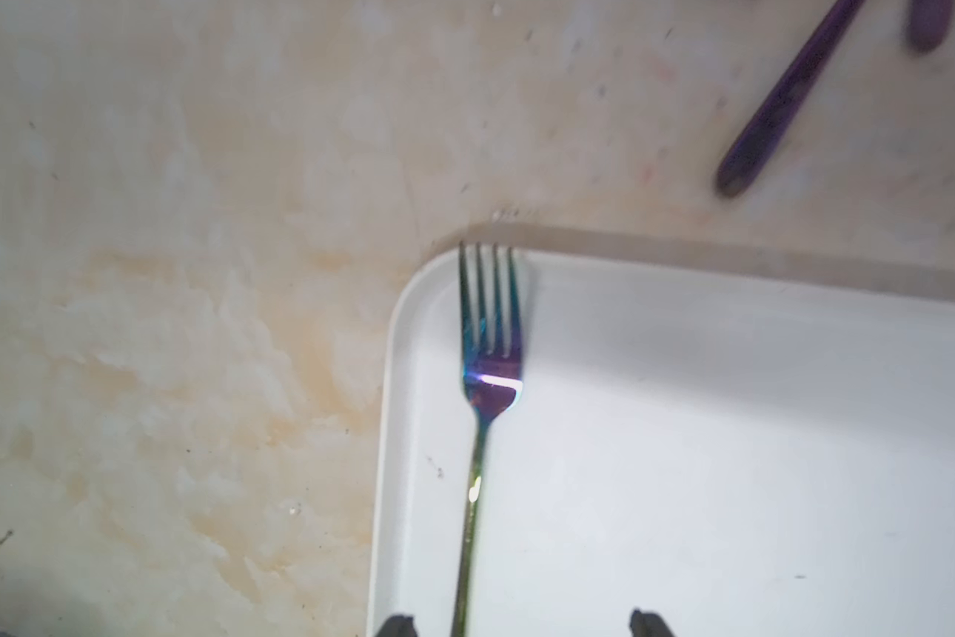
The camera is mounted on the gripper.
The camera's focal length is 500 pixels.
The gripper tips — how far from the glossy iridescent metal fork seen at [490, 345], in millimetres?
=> Around 89 millimetres
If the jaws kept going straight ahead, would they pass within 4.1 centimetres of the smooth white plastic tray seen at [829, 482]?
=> No
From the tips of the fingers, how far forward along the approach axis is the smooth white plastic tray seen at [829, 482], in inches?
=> Around 2.4 inches
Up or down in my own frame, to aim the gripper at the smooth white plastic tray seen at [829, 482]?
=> Down
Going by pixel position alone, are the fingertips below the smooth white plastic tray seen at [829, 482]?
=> Yes
